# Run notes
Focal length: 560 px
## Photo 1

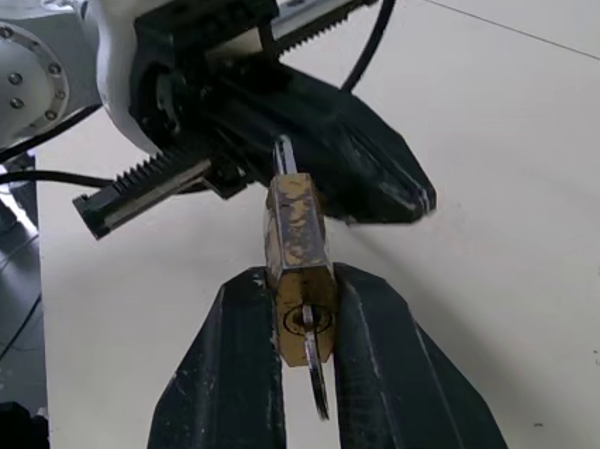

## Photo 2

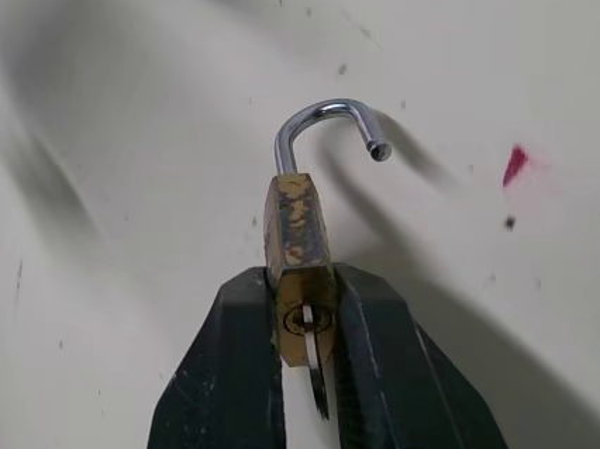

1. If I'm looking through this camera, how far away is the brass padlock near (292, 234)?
9.1 cm.
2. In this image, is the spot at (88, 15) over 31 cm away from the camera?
No.
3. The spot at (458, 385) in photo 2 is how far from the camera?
7.0 cm.
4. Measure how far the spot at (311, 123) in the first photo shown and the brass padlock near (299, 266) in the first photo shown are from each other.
5.5 cm.
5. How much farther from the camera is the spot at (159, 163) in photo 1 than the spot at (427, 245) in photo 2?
6.2 cm.
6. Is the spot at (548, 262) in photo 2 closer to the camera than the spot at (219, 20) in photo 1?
Yes.
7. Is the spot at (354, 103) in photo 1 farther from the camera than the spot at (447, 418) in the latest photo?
Yes.
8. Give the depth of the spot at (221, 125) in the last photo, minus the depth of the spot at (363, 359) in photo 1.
6.8 cm.
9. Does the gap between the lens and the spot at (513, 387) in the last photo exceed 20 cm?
No.
